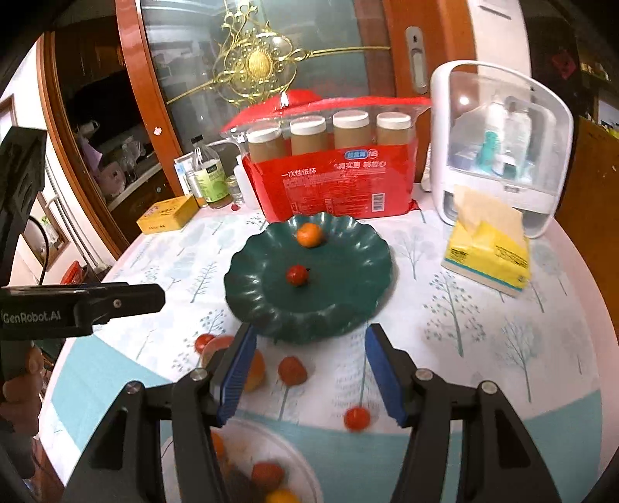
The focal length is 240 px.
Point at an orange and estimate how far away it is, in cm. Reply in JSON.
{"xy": [308, 235], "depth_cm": 37.8}
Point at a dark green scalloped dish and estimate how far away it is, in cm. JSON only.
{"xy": [351, 269], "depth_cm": 33.8}
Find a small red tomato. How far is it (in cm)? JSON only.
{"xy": [358, 418], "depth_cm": 18.0}
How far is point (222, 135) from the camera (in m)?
0.32
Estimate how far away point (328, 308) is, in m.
0.30
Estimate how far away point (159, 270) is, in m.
0.44
